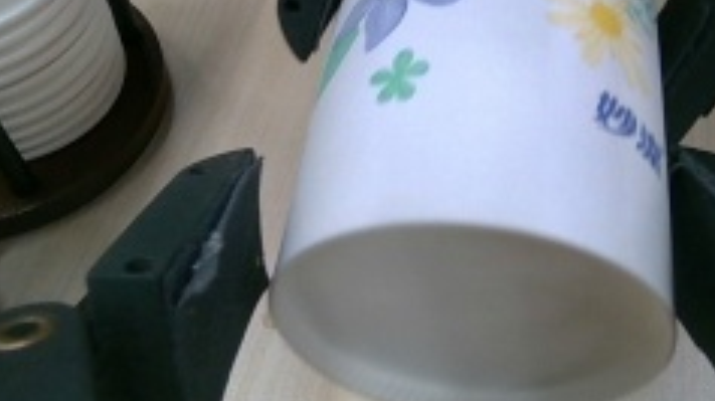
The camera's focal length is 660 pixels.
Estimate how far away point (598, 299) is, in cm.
7.9
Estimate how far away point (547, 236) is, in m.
0.071
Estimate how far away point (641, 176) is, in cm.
8.2
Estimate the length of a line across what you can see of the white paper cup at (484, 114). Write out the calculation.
Actual size ≈ 4.9 cm
Edge pixels: (315, 114), (662, 114)
Size in pixels = 662 − 315 = 347 px
